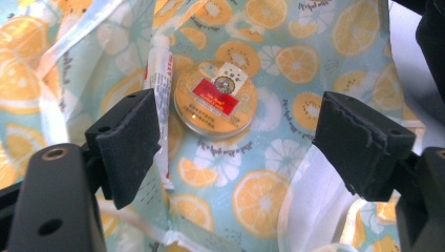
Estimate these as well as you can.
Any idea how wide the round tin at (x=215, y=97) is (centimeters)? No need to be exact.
approximately 7cm
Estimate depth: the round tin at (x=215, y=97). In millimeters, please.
approximately 190mm
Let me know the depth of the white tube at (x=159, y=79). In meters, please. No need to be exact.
approximately 0.19m
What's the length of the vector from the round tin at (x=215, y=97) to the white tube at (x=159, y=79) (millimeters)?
approximately 49mm
